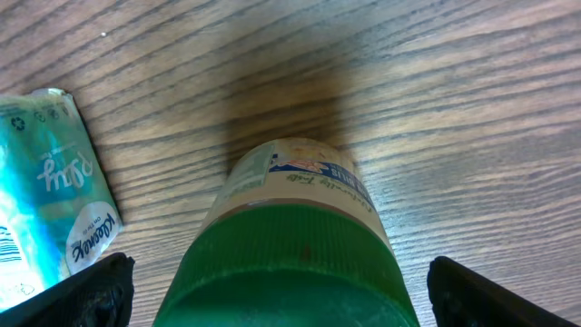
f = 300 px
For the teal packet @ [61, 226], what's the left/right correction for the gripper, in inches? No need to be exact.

3 left

